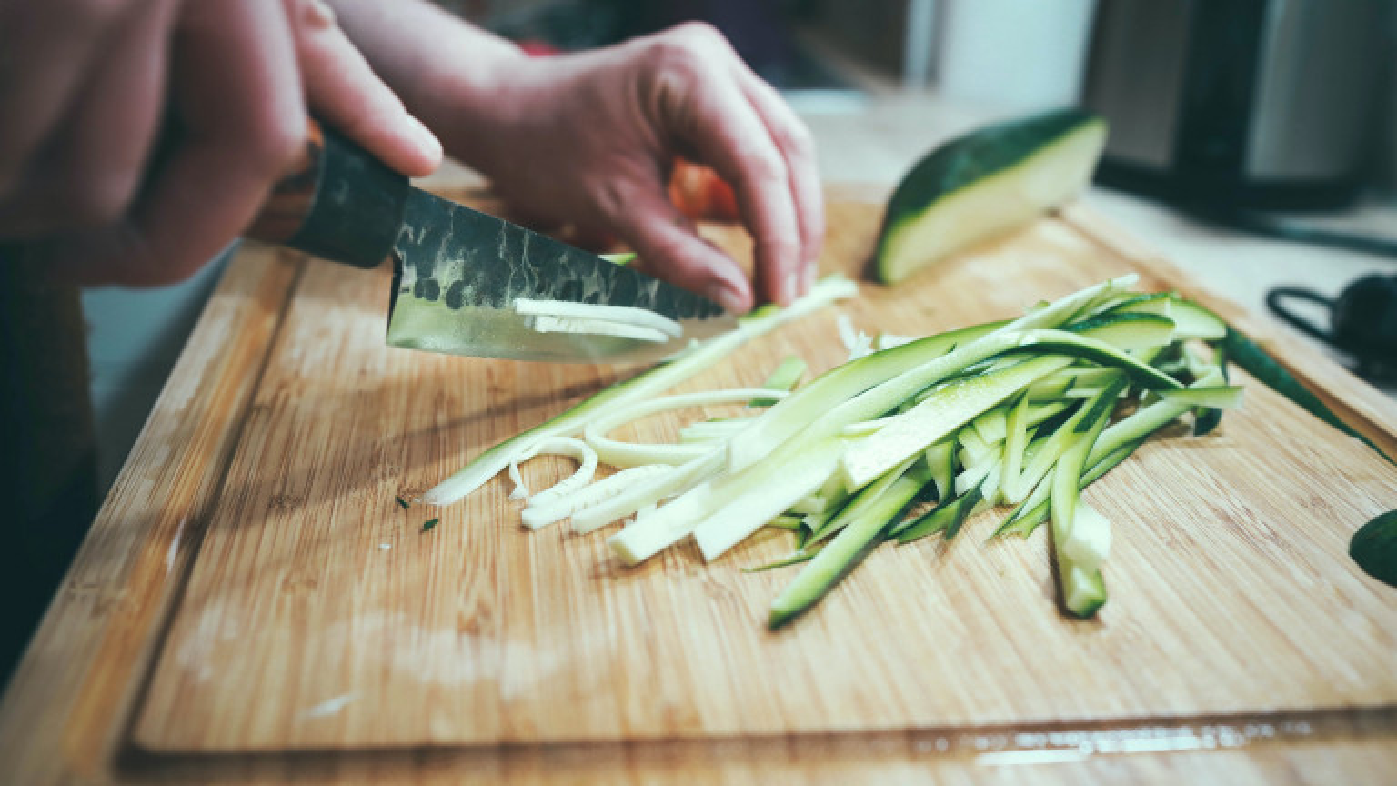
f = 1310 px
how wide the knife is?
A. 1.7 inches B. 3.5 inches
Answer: A
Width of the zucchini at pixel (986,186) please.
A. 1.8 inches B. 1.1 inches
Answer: A
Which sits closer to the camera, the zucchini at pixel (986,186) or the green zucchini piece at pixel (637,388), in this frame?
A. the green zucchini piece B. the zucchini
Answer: A
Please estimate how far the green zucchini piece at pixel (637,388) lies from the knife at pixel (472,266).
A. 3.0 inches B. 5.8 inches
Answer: A
